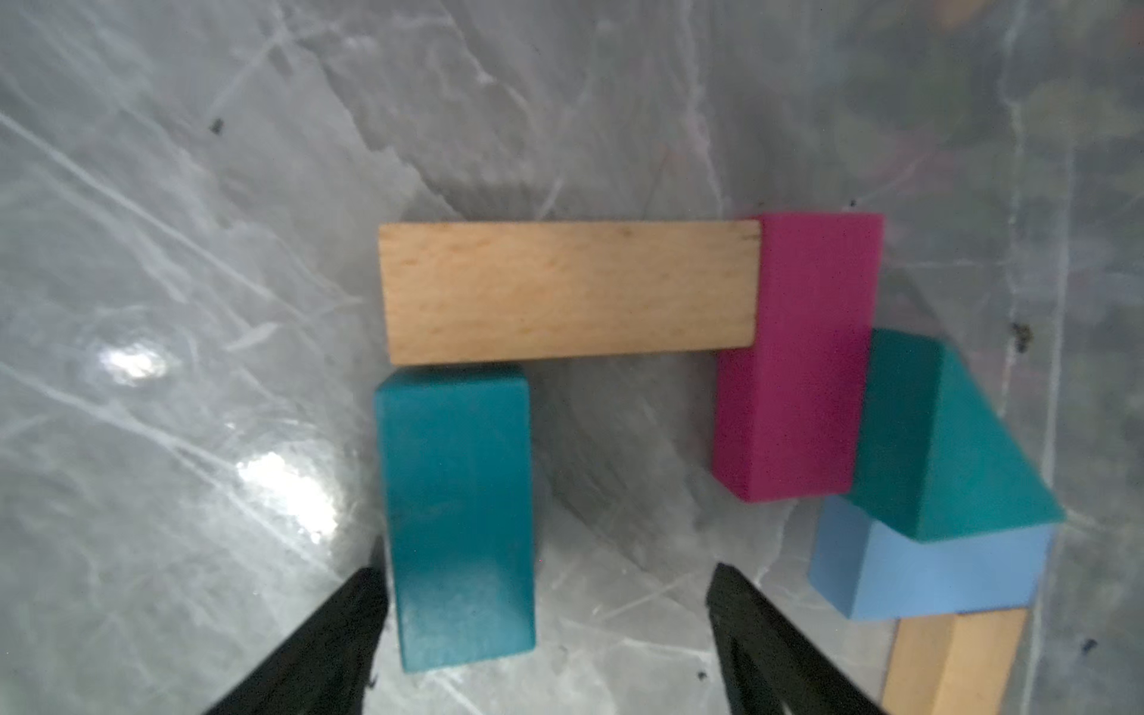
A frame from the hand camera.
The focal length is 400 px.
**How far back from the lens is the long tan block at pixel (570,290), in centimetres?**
Maybe 7.4 centimetres.

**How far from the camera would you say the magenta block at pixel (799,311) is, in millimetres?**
It's about 81 millimetres away.

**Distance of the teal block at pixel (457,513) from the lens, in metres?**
It's roughly 0.077 metres from the lens.

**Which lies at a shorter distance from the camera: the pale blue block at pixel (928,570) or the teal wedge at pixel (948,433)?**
That would be the teal wedge.

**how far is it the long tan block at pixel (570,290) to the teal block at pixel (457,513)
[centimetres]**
Best guess: 4.5 centimetres.

